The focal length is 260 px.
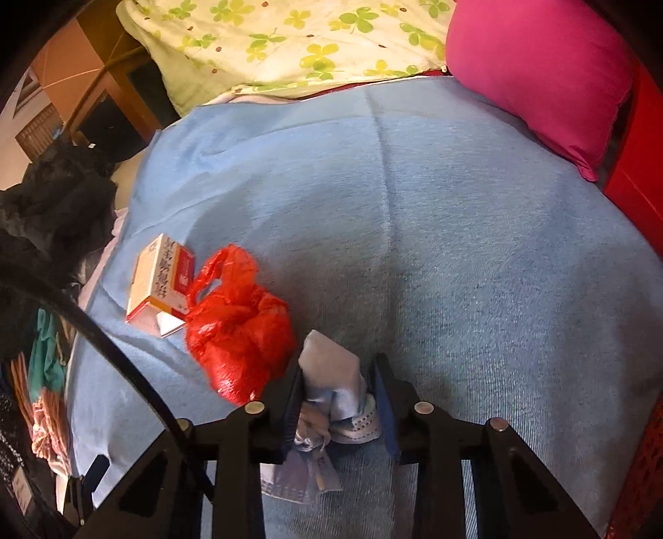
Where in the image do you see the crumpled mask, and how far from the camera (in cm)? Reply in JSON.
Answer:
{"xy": [331, 398], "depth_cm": 9.9}

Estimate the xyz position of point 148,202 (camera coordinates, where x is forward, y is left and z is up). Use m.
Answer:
(0.377, 0.367, 0.175)

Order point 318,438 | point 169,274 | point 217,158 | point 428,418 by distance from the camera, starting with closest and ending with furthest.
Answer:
point 428,418 < point 318,438 < point 169,274 < point 217,158

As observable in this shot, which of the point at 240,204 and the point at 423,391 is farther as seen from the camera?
the point at 240,204

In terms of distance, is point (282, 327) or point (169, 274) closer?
point (282, 327)

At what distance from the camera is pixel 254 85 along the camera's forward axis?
0.474 meters

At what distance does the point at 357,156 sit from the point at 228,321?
19.0cm

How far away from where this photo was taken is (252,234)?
0.692 feet

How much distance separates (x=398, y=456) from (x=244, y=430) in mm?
47

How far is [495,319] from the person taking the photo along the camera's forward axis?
116 millimetres

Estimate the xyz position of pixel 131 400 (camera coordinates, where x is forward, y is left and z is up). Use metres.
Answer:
(0.176, 0.205, -0.108)

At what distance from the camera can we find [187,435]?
60 mm

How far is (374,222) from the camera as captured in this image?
0.559 feet

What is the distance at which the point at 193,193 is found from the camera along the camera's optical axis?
318 millimetres

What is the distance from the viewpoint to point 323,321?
146mm

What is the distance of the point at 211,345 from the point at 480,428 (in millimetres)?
117

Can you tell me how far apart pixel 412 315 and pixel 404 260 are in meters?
0.036

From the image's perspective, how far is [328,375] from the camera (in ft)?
0.327
